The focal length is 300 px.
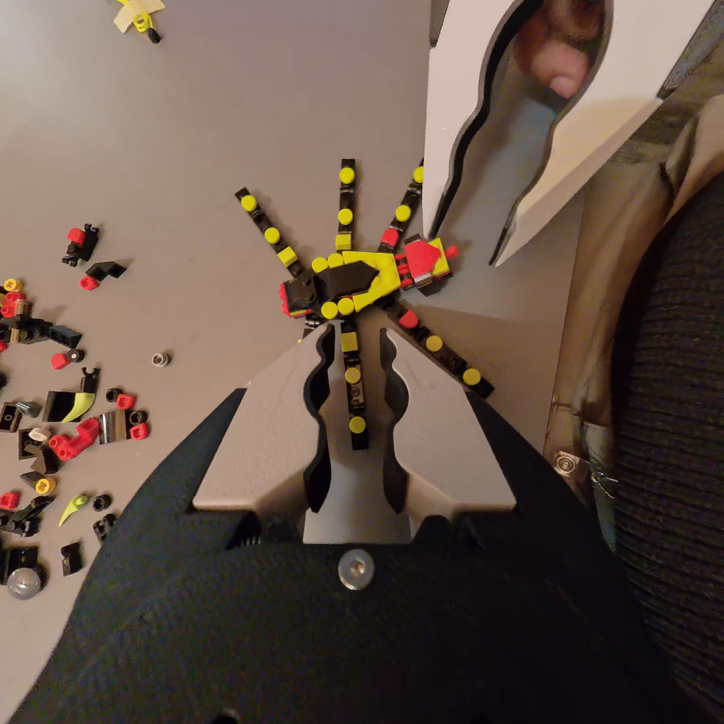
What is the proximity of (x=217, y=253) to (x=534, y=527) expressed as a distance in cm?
19.3

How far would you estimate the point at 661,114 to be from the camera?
37.55 inches

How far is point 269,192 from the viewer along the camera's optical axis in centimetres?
18.1

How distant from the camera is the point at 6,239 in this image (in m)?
0.19

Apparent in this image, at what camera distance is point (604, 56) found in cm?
9.0

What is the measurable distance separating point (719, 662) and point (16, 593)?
0.29m

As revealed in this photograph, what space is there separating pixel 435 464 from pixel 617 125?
11.9cm

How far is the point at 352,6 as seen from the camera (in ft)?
0.65

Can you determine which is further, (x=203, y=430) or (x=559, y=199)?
(x=559, y=199)

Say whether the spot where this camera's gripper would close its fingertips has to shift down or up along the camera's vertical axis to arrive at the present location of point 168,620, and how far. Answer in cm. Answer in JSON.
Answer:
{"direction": "down", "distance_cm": 5.2}

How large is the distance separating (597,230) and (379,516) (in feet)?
0.70

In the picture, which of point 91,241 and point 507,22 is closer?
point 507,22

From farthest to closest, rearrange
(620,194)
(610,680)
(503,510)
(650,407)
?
1. (620,194)
2. (650,407)
3. (503,510)
4. (610,680)

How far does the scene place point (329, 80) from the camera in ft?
0.62

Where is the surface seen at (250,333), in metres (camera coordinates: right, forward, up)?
(-0.062, 0.168, 0.016)

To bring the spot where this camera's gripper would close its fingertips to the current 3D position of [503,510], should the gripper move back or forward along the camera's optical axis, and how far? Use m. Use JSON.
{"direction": "back", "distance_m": 0.089}

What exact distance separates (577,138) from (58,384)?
26.7cm

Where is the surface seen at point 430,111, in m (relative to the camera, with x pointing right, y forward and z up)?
(0.026, 0.116, 0.096)

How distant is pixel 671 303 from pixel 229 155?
0.24 meters

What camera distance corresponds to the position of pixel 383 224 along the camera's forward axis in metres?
0.17

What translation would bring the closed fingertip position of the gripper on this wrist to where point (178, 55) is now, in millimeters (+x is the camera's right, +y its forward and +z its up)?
(-123, 50, 190)

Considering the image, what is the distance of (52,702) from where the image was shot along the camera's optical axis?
40 mm

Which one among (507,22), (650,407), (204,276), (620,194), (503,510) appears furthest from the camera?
(620,194)

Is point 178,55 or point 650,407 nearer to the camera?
point 650,407

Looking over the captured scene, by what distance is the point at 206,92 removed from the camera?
0.20 m

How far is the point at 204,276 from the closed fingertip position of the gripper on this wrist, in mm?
100

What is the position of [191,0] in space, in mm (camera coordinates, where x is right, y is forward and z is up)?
(-117, 209, 249)
